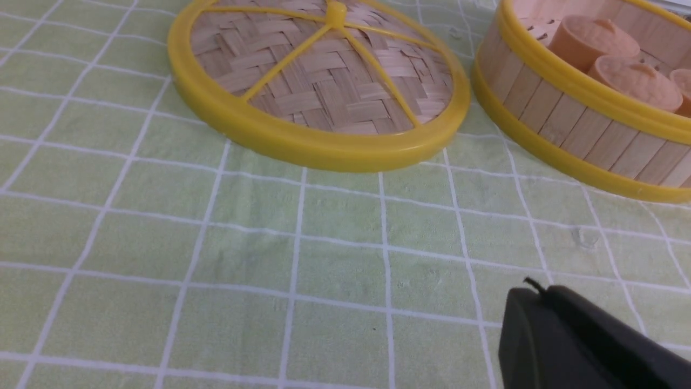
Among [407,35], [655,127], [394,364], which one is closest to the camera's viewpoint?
[394,364]

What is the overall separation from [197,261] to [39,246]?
0.224 ft

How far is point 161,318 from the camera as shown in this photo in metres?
0.208

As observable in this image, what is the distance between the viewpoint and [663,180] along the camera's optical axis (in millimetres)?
330

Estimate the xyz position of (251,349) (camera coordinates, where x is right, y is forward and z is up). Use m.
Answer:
(-0.041, 0.207, -0.063)

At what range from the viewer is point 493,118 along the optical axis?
1.239 feet

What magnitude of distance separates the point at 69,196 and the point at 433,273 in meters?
0.188

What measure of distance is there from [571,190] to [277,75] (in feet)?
0.699

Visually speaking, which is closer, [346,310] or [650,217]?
[346,310]

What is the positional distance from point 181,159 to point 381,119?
0.405 feet

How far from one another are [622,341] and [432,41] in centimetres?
34.1

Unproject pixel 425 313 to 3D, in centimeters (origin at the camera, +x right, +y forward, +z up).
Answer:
(3.8, 24.0, -5.5)

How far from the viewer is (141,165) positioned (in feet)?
0.872

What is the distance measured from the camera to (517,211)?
309mm

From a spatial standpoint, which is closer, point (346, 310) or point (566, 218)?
point (346, 310)

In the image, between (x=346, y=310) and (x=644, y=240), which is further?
(x=644, y=240)

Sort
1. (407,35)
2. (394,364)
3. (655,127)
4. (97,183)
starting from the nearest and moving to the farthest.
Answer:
(394,364) < (97,183) < (655,127) < (407,35)

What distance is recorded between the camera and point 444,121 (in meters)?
0.330

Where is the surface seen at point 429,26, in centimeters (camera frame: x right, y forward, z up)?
(7.8, 46.7, 16.6)

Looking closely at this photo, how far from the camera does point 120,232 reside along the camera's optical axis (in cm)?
23.3

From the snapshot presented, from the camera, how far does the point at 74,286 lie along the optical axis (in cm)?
20.9

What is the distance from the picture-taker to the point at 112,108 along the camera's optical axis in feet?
0.960

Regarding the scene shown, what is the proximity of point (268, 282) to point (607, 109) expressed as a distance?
0.239 m
